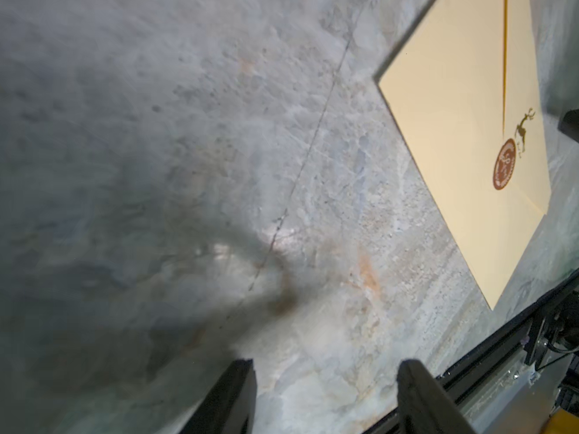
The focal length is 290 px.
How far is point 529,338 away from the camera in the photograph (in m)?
0.303

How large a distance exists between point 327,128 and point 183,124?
1.74 inches

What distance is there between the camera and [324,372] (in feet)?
0.429

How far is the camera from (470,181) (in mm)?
153

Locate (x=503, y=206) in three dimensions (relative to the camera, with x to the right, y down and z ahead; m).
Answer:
(0.149, -0.007, 0.186)

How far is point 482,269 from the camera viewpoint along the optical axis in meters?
0.195

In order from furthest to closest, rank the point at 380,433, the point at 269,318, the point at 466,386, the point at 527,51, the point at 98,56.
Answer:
the point at 466,386 → the point at 380,433 → the point at 527,51 → the point at 269,318 → the point at 98,56

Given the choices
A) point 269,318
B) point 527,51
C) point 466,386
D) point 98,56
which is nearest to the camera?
point 98,56

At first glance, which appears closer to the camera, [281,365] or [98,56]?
[98,56]

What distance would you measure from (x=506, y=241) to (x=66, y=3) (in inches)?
10.21

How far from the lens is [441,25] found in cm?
10.8

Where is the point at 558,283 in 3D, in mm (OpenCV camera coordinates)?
(344, 80, 334)

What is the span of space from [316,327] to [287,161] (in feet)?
0.216

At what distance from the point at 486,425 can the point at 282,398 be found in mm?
314

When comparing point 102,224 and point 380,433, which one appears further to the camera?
point 380,433

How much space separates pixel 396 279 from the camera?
0.141 metres

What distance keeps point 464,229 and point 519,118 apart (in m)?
0.075

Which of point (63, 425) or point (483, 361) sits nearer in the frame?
point (63, 425)

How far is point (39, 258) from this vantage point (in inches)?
2.72

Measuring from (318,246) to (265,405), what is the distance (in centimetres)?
6.2

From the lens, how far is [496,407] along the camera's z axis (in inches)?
11.91

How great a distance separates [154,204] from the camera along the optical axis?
77mm

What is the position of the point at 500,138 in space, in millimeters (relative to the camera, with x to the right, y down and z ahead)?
(127, -44, 159)
